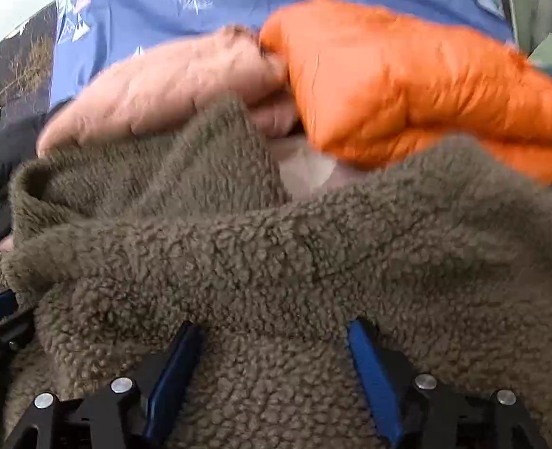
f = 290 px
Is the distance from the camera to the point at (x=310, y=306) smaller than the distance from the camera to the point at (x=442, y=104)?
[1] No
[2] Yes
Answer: 2
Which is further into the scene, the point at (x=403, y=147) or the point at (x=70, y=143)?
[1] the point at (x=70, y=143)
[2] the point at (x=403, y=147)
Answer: 1
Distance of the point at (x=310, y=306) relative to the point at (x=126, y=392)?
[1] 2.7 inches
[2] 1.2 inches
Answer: 1
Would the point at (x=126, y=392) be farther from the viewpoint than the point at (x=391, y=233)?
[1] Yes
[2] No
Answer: 2
